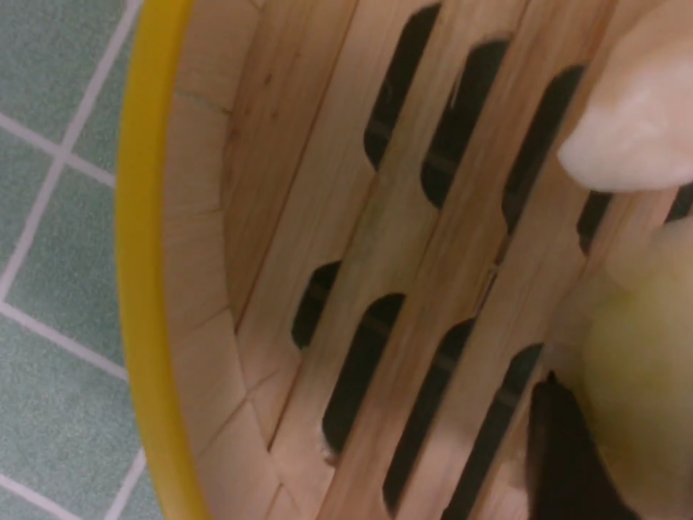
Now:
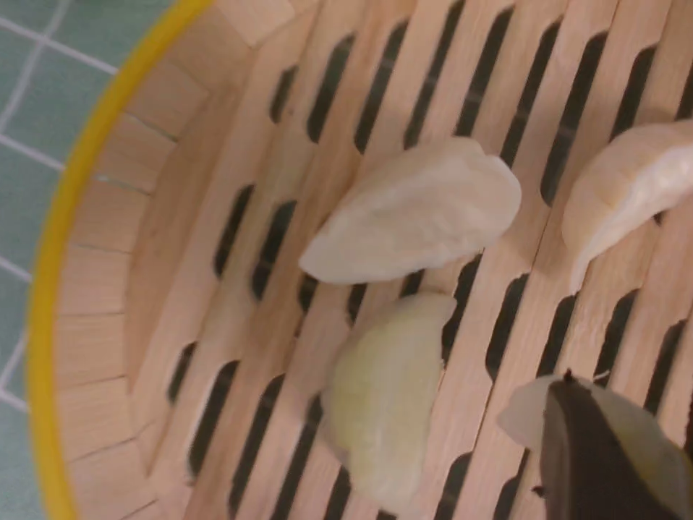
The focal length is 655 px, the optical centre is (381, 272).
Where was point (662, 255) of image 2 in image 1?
out of view
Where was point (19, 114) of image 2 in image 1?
out of view
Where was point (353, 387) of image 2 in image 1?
[631, 359]
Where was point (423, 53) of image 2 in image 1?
out of view
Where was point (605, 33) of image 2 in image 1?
out of view
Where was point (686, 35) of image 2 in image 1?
out of view
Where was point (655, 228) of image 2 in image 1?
out of view
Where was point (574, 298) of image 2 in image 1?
out of view
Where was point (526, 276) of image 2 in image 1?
out of view
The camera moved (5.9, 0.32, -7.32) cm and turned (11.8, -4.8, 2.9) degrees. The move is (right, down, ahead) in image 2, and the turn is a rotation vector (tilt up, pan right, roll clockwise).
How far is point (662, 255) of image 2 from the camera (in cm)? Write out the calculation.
Match in image 1: out of view, so can't triangulate
Depth by eye ≈ 18.4 cm
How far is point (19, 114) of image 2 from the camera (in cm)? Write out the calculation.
Match in image 1: out of view, so can't triangulate
Depth by eye ≈ 25.8 cm
